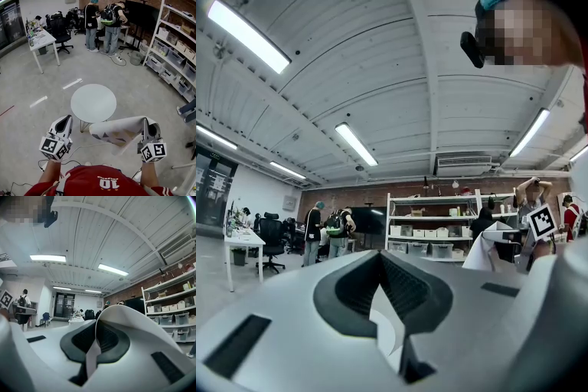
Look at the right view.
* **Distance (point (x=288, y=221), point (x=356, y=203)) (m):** 2.50
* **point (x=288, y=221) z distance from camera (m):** 2.95
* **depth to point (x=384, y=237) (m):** 3.01
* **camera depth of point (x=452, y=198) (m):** 2.35
